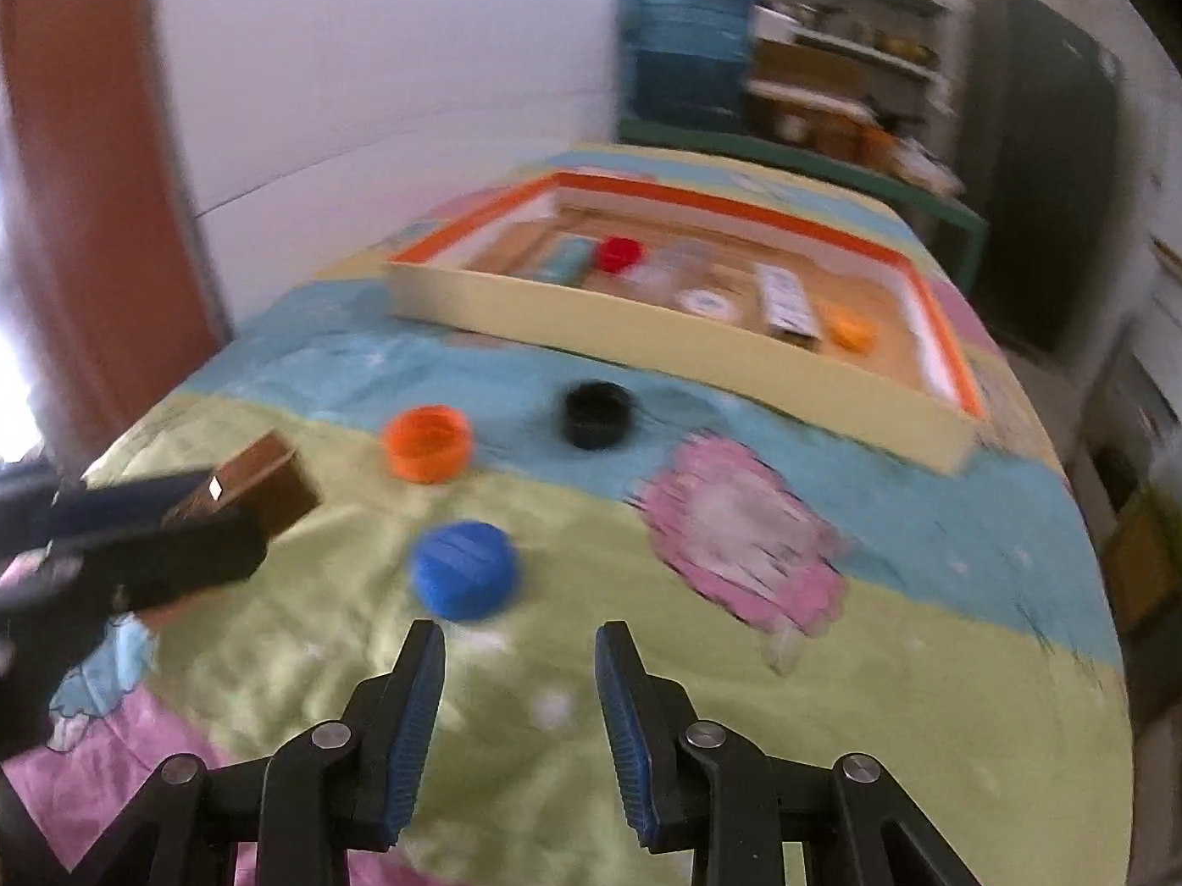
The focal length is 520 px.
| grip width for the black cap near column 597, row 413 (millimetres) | 28 |
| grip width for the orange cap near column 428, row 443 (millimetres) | 33 |
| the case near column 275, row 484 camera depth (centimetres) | 11.7 |
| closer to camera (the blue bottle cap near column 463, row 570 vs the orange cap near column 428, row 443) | blue bottle cap |
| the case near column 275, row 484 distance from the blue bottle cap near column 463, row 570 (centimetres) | 5.6 |
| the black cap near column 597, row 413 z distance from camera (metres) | 0.193 |
